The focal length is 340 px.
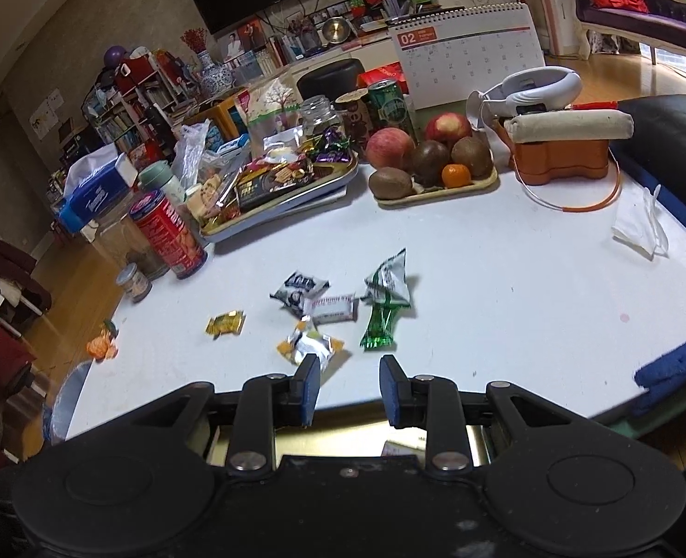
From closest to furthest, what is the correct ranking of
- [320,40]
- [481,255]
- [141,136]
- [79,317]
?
[481,255] → [79,317] → [320,40] → [141,136]

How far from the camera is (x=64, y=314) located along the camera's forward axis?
1617 millimetres

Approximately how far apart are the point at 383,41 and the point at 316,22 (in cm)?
73.4

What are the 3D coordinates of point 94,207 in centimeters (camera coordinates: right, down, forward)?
(-46.5, -13.2, 51.5)

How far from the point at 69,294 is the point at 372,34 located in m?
2.79

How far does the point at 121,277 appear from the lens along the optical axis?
58.2 centimetres

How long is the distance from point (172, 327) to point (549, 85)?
666mm

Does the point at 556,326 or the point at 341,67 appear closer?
the point at 556,326

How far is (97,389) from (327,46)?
262.7cm

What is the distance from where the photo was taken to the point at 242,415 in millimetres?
74

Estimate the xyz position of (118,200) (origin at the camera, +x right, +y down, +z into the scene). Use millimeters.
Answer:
(-424, -147, 541)

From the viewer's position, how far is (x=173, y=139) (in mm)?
2387

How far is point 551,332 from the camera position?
0.27 meters

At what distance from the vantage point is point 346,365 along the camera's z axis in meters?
0.34

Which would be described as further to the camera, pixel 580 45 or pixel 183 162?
pixel 580 45

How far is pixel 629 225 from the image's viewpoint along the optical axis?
291 millimetres

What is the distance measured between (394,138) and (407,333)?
0.32 metres

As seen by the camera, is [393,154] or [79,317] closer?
[393,154]

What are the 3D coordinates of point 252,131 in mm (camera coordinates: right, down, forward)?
(-215, -345, 743)

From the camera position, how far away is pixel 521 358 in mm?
270

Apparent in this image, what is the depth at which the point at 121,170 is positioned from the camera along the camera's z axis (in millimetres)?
520

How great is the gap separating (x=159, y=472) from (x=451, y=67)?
0.62 m

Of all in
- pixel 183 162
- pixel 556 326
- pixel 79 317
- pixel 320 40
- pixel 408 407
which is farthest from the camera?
pixel 320 40
